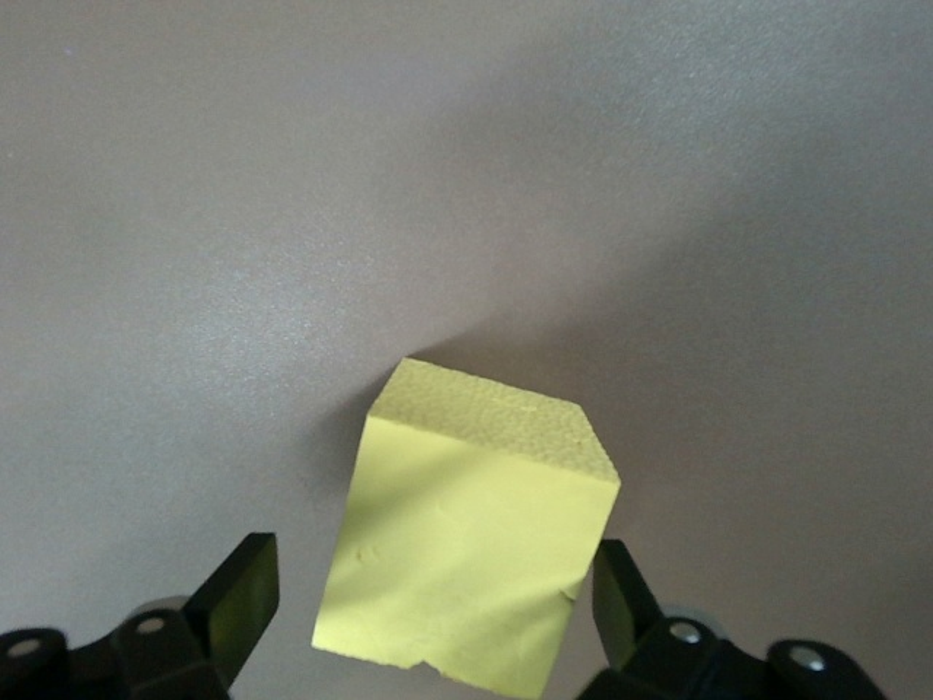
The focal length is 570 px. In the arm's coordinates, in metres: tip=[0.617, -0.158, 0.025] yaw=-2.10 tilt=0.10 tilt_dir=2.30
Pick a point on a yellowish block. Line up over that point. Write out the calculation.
Yellowish block: at (467, 560)
Going straight down, the gripper lands at: (435, 569)
Gap right in the picture ≈ 0.011 m
Gap up in the picture ≈ 0.020 m
Picture right, in the arm's axes = (cos(yaw), sin(yaw)) = (cos(-2.10), sin(-2.10)) = (-0.505, -0.863)
Picture up, in the arm's axes = (-sin(yaw), cos(yaw)) = (0.863, -0.505)
Move = gap right × picture right + gap up × picture up = 0.011 × (-0.505, -0.863) + 0.020 × (0.863, -0.505) = (0.012, -0.020) m
Goal = tip + move = (0.617, -0.158) + (0.012, -0.020) = (0.629, -0.178) m
Distance to move = √(0.012² + (-0.020)²) = 0.023 m
Lined up already (within 0.02 m)? 0.023 ≥ 0.02, so no
